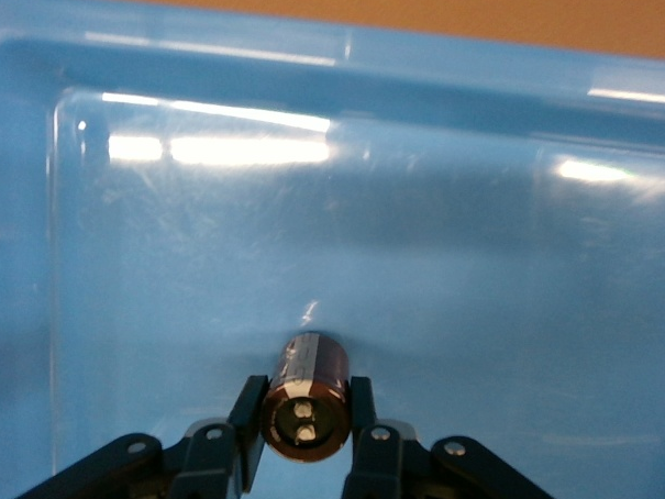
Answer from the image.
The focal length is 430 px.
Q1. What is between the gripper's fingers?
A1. A dark brown cylindrical capacitor

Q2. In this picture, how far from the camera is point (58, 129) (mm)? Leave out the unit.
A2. 172

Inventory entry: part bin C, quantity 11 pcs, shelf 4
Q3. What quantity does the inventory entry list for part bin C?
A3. 11 pcs

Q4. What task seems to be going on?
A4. Picking up or placing a part

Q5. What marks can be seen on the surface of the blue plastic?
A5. It has faint scuffs and scratches, along with bright reflections of lights.

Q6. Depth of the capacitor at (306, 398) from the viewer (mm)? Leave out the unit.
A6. 139

